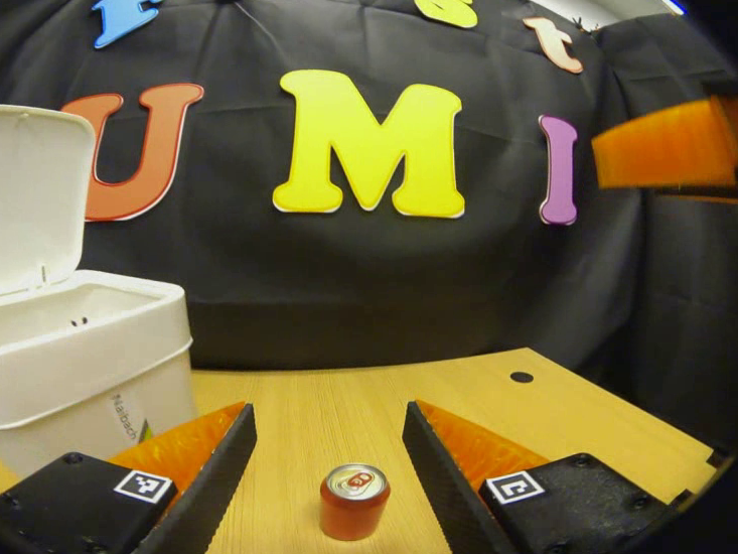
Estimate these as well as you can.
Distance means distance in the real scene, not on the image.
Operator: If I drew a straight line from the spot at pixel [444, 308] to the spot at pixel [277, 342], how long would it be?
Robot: 31.8 cm.
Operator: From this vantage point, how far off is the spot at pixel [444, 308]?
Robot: 60.2 cm.
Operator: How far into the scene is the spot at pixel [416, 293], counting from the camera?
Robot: 57.1 cm.
